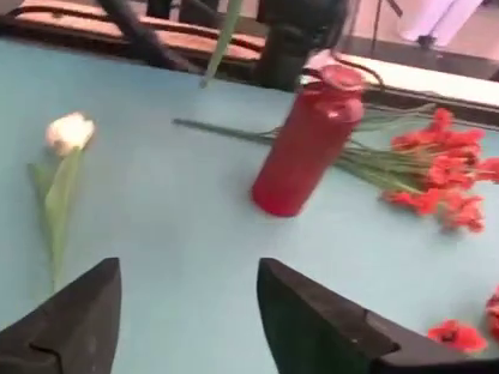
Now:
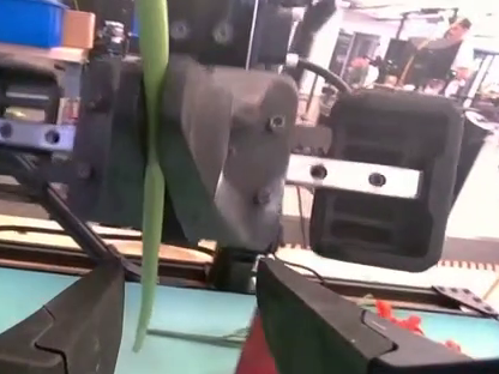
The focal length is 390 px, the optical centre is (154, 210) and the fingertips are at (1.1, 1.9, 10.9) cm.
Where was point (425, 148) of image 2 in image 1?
out of view
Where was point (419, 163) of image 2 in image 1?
out of view
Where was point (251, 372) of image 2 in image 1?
[281, 162]
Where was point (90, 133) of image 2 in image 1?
out of view
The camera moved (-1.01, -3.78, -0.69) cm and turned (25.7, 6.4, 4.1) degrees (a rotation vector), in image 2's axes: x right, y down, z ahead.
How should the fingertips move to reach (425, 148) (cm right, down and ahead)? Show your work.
Match in image 1: out of view, so can't triangulate
Estimated depth ≈ 13.6 cm
Right of the camera ≈ 9.6 cm
Down from the camera ≈ -2.2 cm
From the fingertips = (right, down, depth) - fingertips = (9.6, -2.2, 13.6) - (1.1, 1.9, 10.9) = (8.5, -4.1, 2.7) cm
Between the fingers? no
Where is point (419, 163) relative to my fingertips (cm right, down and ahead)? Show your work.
Match in image 1: out of view, so can't triangulate
Estimated depth ≈ 13.6 cm
Right of the camera = (x - centre x) × depth / focal length = (419 - 154) × 13.6 / 390 = 9.2 cm
Down from the camera = (y - centre y) × depth / focal length = (163 - 210) × 13.6 / 390 = -1.6 cm
From the fingertips = (right, down, depth) - fingertips = (9.2, -1.6, 13.6) - (1.1, 1.9, 10.9) = (8.1, -3.5, 2.7) cm
Between the fingers? no
